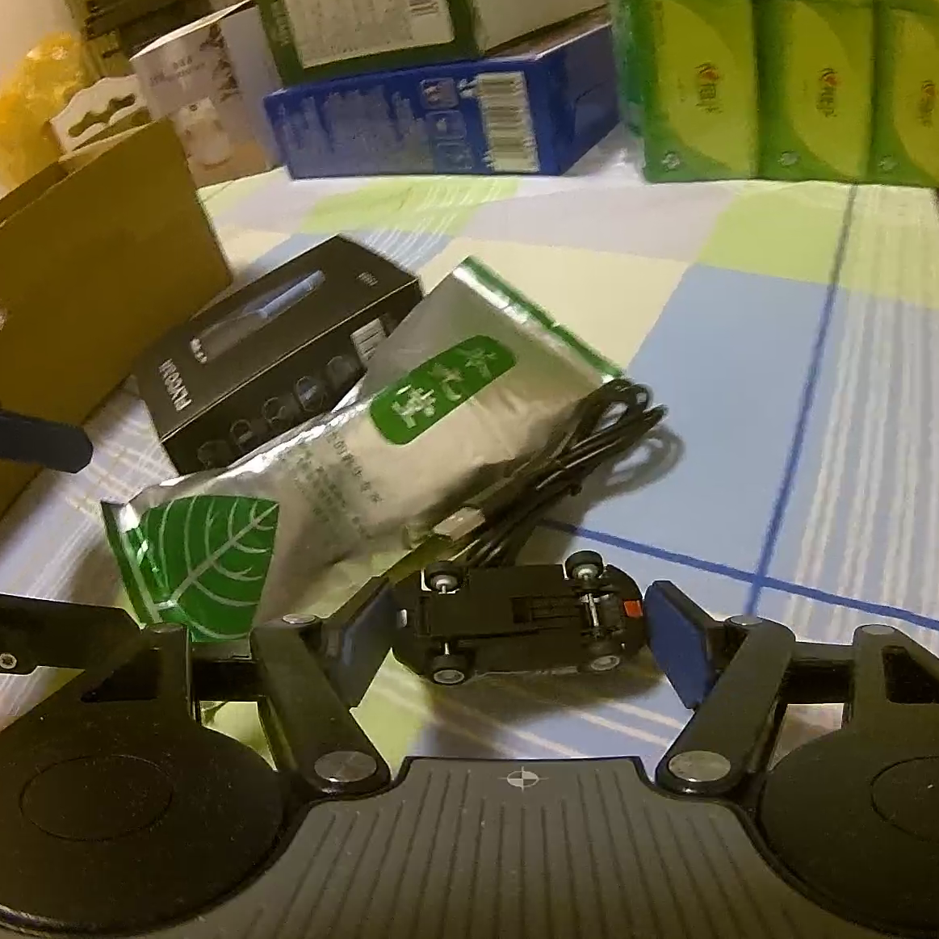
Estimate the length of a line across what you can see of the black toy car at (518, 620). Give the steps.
Actual size ≈ 2.5 cm
Edges: (514, 567), (522, 672)
Apparent size = sqrt((522 - 514)^2 + (672 - 567)^2) = 105 px
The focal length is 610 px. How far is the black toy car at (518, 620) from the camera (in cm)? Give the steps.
Distance from the camera = focal length * actual size / apparent size = 610 * 2.5 / 105 = 14.5 cm
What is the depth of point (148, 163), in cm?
28.3
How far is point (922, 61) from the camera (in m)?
0.270
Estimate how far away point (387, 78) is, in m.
0.382
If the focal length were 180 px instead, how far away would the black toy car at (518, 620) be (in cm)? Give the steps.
Distance from the camera = focal length * actual size / apparent size = 180 * 2.5 / 105 = 4.3 cm
